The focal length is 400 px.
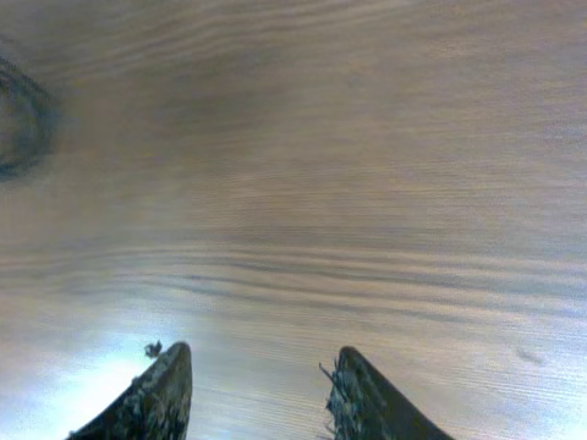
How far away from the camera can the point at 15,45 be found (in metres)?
0.324

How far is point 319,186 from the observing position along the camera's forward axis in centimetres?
24.1

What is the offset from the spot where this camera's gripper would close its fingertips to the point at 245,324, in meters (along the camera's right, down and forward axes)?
(-0.026, 0.036, 0.171)

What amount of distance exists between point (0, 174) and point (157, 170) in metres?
0.178

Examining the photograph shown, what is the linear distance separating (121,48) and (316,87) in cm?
15.6

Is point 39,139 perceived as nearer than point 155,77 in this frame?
No

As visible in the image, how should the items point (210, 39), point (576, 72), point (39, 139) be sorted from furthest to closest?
1. point (39, 139)
2. point (210, 39)
3. point (576, 72)

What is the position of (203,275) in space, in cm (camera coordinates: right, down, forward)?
(-6.3, 3.9, 27.4)

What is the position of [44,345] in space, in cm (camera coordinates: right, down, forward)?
(-22.0, 11.1, 33.5)

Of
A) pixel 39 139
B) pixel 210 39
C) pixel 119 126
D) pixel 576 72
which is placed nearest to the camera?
pixel 576 72

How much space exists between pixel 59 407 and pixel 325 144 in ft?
1.061

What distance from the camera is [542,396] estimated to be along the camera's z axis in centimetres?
21.0

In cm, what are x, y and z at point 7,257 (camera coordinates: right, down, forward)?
(-26.2, 3.4, 34.5)

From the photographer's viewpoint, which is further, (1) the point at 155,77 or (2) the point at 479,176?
(1) the point at 155,77

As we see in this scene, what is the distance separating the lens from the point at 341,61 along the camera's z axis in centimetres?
23.2

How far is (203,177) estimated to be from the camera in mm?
268

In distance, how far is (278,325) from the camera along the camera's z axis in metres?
0.257

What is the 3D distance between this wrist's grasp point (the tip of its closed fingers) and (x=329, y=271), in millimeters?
151

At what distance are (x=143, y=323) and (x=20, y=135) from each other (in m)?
0.200

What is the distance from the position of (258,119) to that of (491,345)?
185 millimetres

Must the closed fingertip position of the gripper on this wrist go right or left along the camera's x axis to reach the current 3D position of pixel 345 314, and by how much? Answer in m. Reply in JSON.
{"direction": "right", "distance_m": 0.038}

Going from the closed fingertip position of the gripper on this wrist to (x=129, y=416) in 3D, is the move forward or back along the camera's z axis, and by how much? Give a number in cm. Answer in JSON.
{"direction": "back", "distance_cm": 3.6}

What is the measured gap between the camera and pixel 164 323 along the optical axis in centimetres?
28.9

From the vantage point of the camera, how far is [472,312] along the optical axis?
21.8 centimetres

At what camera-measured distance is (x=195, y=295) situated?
0.910 feet

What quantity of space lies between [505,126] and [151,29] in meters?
0.237

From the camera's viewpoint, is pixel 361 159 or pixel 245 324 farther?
pixel 245 324
